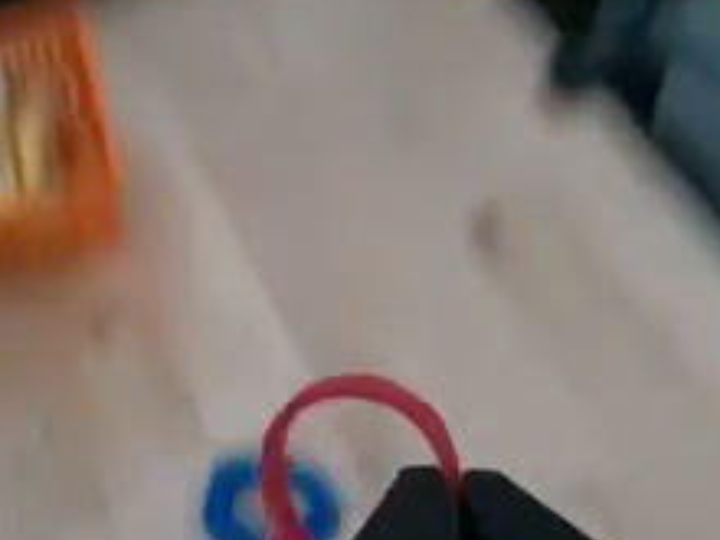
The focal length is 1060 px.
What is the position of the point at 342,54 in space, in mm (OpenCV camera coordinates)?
(-10, -120, 596)

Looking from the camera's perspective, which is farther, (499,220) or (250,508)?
(499,220)

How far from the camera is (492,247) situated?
0.50 metres

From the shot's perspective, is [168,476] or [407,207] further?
[407,207]

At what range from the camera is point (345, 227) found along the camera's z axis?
51.9 cm

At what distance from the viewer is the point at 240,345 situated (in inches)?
19.02

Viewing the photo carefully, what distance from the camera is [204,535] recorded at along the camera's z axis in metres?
0.43

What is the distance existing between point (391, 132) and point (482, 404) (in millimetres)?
169

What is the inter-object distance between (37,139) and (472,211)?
212mm

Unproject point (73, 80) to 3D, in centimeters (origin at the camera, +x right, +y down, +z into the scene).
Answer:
(-14.4, -9.5, 53.3)

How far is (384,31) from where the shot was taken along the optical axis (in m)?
0.60

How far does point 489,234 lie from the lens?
1.663 feet

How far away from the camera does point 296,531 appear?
0.41m

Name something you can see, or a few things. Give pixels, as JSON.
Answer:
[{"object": "thin red rubber band", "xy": [355, 387]}]

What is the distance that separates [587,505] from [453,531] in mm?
349

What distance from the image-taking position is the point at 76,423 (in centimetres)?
46.7

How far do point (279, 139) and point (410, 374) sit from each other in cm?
16.3

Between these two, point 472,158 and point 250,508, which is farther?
point 472,158
